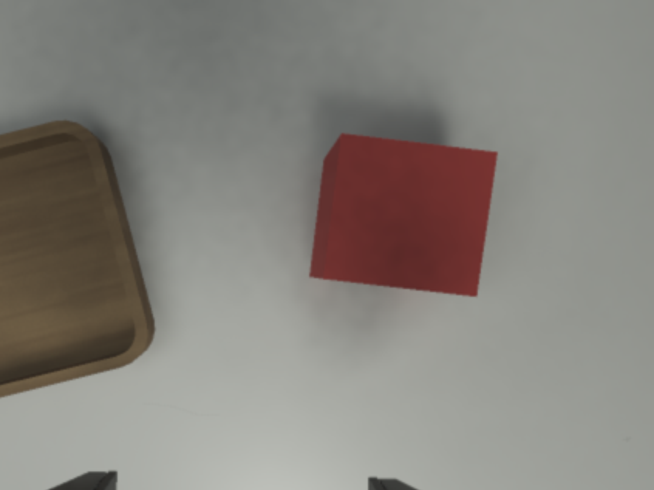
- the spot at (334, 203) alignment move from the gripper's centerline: 2.6cm right, then 7.6cm up.
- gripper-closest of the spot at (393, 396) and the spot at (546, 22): The spot at (393, 396).
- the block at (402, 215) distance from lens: 15.7cm.
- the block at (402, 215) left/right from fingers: 4.6cm right.
